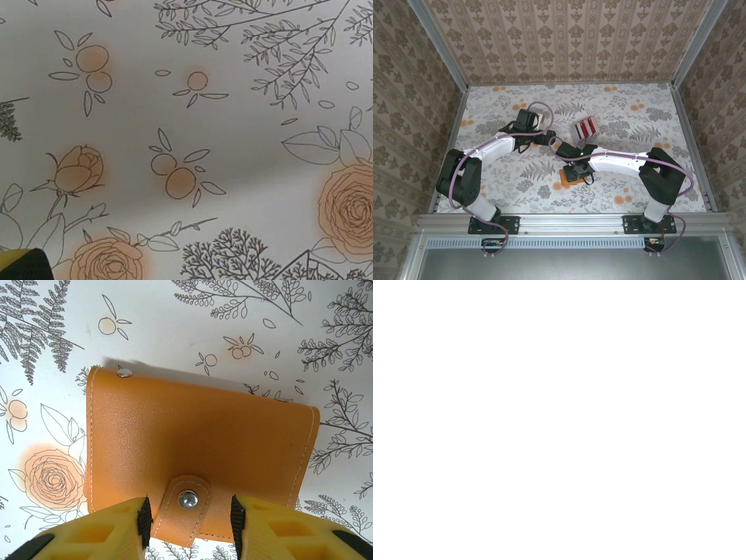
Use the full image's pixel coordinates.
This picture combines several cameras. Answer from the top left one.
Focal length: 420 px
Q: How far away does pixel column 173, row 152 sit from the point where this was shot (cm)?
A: 17.4
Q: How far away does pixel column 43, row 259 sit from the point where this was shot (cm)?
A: 9.9
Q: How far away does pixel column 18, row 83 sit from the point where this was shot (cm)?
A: 17.3
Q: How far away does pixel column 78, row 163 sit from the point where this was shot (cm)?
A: 17.1
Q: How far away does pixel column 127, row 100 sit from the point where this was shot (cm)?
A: 17.5
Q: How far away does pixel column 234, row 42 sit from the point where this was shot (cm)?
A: 18.0
